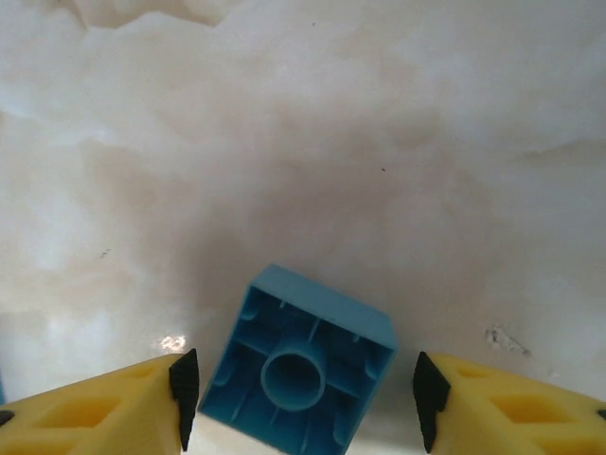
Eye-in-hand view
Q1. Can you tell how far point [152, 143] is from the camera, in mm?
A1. 97 millimeters

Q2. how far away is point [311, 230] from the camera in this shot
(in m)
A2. 0.094 meters

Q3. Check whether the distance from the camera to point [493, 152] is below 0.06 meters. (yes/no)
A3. No

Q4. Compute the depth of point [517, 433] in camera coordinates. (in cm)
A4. 5.6 centimeters

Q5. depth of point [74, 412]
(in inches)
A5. 2.7 inches

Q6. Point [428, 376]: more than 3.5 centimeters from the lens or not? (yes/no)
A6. Yes

